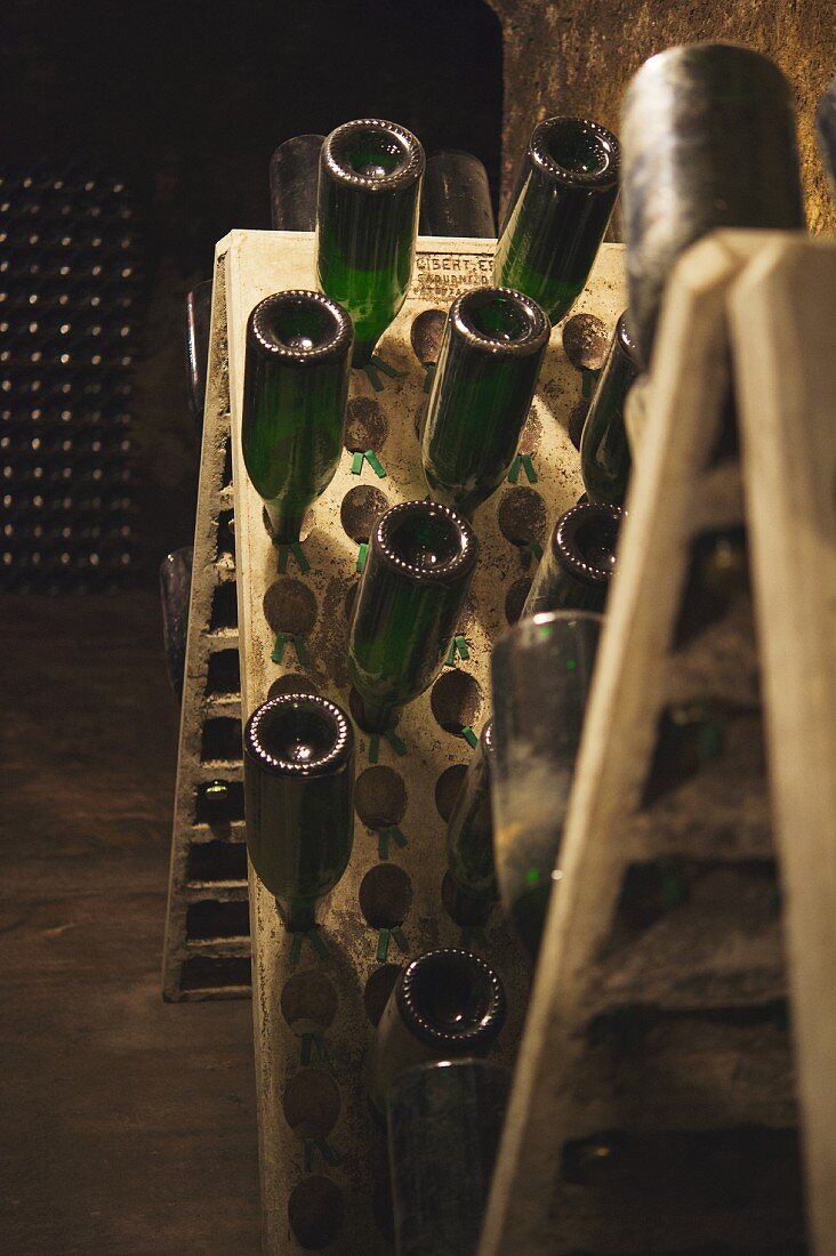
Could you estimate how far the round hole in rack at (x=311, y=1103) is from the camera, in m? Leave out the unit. 1.32
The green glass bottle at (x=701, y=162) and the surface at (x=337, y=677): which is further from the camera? surface at (x=337, y=677)
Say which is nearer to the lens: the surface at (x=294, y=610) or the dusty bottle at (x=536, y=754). dusty bottle at (x=536, y=754)
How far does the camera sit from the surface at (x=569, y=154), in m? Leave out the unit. 1.52
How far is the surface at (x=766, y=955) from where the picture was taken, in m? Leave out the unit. 0.87
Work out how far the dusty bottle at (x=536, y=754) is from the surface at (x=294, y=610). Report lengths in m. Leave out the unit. 0.51
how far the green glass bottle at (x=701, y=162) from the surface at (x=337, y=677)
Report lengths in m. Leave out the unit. 0.65
